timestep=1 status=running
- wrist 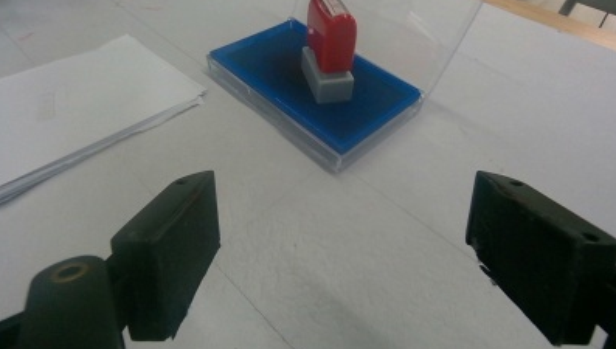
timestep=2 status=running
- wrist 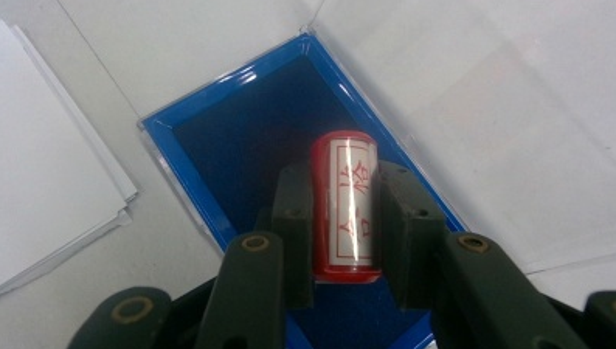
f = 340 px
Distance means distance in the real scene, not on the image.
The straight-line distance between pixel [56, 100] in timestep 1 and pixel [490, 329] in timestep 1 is 29 centimeters.
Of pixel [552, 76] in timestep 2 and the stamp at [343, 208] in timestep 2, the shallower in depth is the stamp at [343, 208] in timestep 2.
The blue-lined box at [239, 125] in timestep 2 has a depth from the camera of 14 centimeters.
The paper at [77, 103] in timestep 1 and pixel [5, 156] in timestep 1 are 5 centimeters apart.
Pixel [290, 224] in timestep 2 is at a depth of 8 centimeters.
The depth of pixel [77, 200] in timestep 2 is 14 centimeters.
